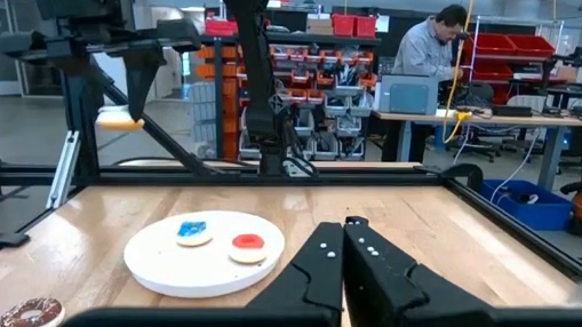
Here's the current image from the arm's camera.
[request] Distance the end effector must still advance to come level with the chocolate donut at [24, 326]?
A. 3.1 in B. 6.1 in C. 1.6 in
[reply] B
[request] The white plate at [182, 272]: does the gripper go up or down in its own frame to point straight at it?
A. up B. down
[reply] B
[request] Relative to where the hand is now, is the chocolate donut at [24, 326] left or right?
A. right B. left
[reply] B
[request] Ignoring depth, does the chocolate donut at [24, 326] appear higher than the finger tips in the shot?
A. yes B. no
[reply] B
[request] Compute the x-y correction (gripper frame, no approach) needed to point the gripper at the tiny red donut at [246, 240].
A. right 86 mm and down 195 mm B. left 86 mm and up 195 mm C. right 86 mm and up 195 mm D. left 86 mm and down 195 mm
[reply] D
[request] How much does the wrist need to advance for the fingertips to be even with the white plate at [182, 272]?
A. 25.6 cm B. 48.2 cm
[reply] A
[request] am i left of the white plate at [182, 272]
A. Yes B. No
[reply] B
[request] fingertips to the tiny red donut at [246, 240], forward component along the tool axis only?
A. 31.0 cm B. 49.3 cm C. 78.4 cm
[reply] A
